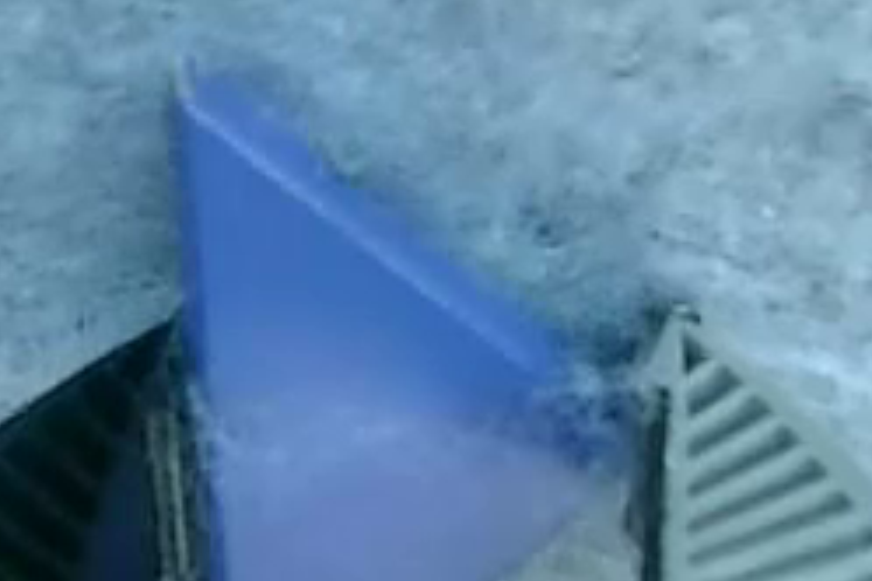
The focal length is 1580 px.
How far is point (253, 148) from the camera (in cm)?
10.8
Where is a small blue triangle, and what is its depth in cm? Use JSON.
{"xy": [397, 446], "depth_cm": 11.5}
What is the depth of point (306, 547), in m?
0.12
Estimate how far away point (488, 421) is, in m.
0.12
